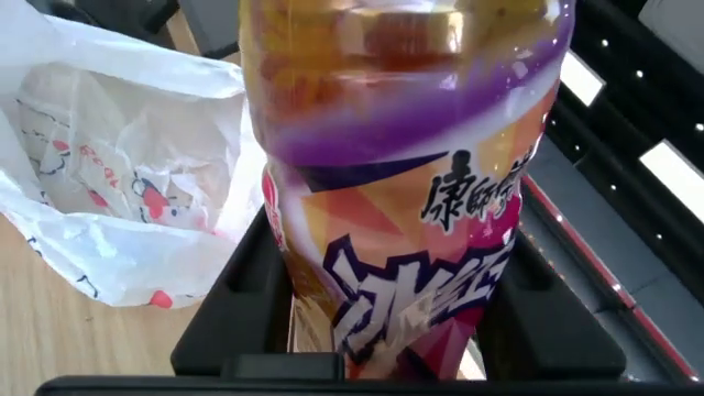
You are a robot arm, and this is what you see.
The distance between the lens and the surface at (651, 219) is 350 cm.
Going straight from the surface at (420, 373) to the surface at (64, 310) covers 24 cm.
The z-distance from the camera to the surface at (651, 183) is 358 cm.
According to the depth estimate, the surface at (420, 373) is 9 cm from the camera.
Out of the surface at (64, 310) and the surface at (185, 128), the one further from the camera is the surface at (185, 128).
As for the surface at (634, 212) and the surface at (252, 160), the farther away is the surface at (634, 212).
